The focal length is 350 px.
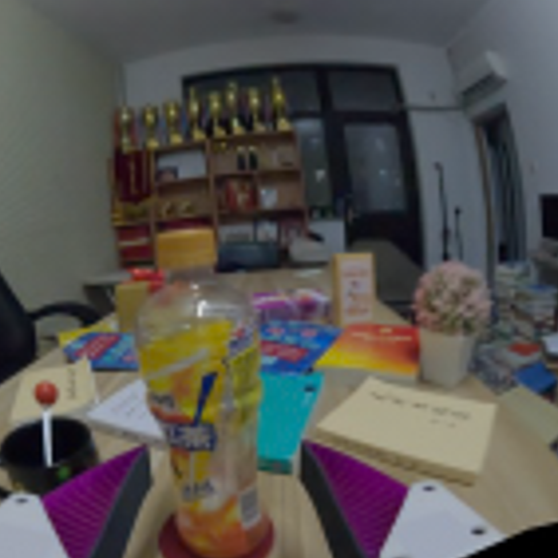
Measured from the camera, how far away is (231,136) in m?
3.033

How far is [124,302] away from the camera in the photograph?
2.314 ft

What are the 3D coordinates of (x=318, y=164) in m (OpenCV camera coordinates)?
(0.428, -1.160, 3.369)

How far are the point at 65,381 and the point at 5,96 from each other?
2194 millimetres

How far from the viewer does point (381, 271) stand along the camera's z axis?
2.766 meters

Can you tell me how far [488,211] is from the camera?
329.9 cm

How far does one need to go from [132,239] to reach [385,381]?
319.6 cm

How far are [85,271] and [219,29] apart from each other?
107.01 inches

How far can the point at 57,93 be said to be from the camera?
202.3 cm

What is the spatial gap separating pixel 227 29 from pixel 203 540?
3.815 metres

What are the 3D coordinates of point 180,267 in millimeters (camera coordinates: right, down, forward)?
(-48, -6, 164)

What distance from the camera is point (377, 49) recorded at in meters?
3.064

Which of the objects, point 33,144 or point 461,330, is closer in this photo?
point 461,330

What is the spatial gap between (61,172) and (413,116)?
3.394m

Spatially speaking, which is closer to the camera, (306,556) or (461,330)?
(306,556)

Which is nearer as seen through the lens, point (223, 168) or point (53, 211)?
point (53, 211)

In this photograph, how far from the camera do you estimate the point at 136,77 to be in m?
3.156

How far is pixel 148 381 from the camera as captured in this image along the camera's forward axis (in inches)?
6.17

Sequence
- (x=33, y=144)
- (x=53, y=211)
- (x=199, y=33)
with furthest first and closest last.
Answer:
(x=199, y=33)
(x=53, y=211)
(x=33, y=144)

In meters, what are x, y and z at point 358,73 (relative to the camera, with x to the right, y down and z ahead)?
(0.937, -2.217, 3.172)

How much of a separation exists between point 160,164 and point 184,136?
362 mm

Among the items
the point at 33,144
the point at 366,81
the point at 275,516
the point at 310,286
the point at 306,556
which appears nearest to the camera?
the point at 306,556

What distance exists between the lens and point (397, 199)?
3414 millimetres
